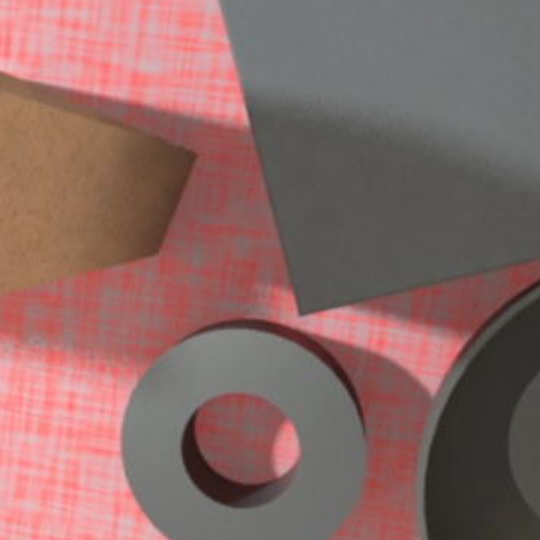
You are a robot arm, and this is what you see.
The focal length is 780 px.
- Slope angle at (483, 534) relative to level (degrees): 46 deg
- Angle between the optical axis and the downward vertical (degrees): 8 deg
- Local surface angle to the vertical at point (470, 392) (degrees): 40 deg
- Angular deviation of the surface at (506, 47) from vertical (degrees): 90 deg
